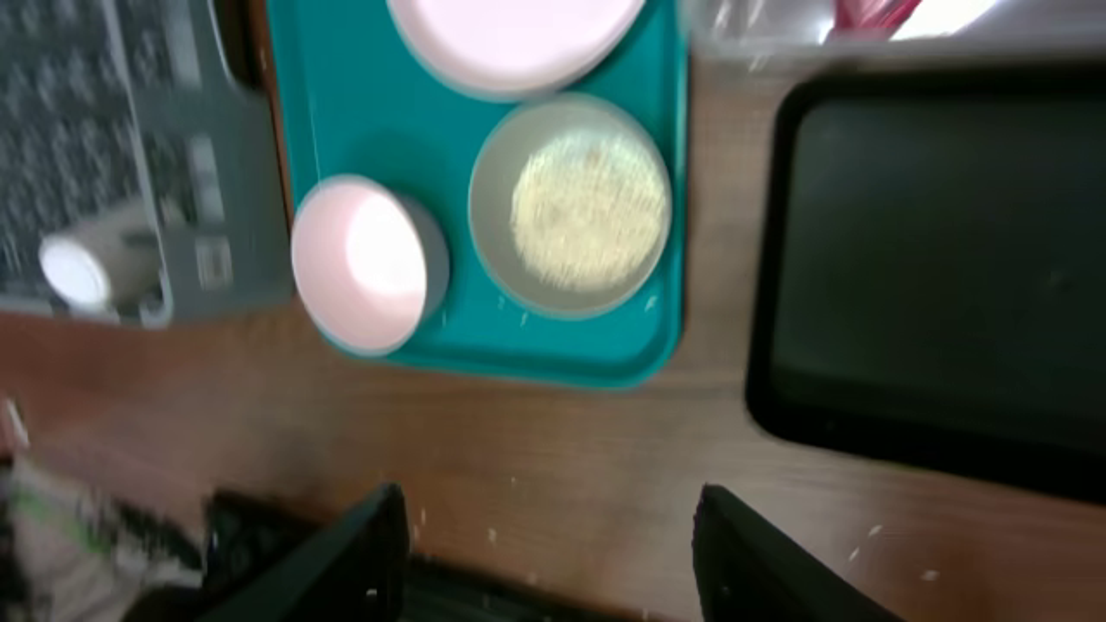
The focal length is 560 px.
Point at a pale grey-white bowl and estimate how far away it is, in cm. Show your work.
Pixel: (574, 113)
Opposite edges: (494, 130), (644, 281)
Apparent size = sqrt((644 - 494)**2 + (281 - 130)**2) = 213 px
True size ~ 12.2 cm
Depth = focal length * true size / apparent size = 560 * 12.2 / 213 = 32.1 cm
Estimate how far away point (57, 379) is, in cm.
69.8
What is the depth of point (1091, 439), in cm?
27.4
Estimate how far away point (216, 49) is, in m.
0.411
